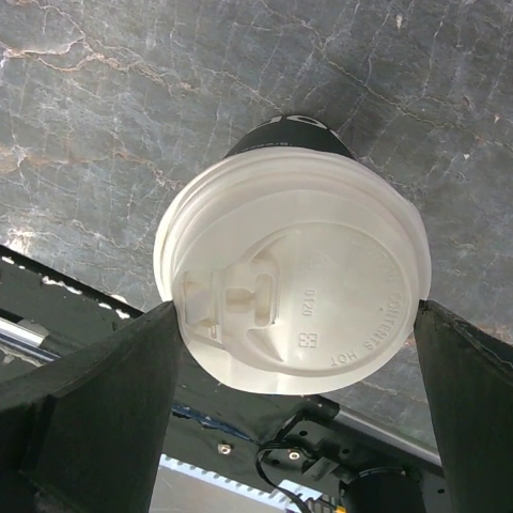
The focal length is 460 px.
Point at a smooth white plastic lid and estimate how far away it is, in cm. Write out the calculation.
Pixel: (294, 261)
Edge pixels: (155, 270), (430, 270)
Size in pixels = 430 - 155 = 275 px
Real size ≈ 8.7 cm
Distance from the camera = focal length · real size / size in pixels = 460 · 8.7 / 275 = 14.6 cm
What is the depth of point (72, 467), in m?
0.08
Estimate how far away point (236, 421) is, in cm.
35.3
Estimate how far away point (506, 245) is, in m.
0.28
